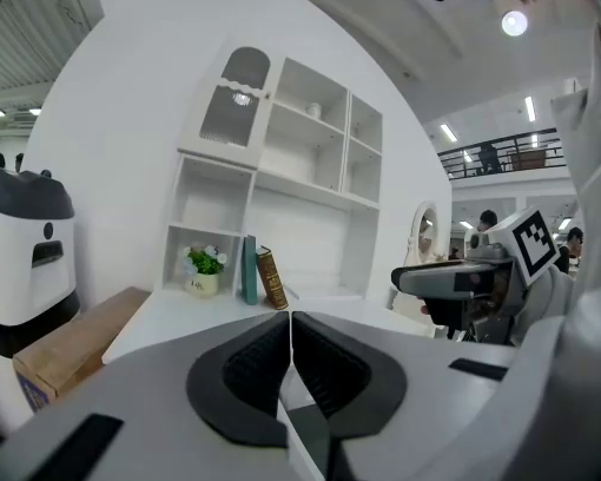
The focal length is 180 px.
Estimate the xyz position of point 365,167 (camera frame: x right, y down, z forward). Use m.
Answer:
(0.412, -0.447, 1.025)

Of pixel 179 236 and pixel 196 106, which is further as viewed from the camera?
pixel 179 236

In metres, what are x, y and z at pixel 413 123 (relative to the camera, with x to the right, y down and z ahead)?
(1.224, -1.229, 1.505)

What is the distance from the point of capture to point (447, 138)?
369.3cm

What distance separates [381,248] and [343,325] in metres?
1.350

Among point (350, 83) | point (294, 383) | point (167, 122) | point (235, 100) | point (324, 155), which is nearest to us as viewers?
point (294, 383)

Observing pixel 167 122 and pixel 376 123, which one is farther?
pixel 376 123

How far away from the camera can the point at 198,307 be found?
504 mm

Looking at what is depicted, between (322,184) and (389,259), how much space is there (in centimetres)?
88.8

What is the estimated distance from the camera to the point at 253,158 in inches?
23.56

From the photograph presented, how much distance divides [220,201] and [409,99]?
526.3 centimetres

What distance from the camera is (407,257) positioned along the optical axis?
59.69 inches

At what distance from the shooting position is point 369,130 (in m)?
1.009

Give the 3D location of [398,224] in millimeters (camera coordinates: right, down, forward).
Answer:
(831, -125, 1400)

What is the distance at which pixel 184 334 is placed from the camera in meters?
0.355

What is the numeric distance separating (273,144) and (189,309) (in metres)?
0.852

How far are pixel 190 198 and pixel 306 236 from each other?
0.632m

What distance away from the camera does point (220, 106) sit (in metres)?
0.523

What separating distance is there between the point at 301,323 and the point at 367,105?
4.005 ft

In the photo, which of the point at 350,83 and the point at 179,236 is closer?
the point at 179,236

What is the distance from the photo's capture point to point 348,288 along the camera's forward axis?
1067mm

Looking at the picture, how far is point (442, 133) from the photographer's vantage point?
372.4 cm

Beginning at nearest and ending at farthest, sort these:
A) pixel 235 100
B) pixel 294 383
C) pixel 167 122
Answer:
pixel 294 383
pixel 235 100
pixel 167 122
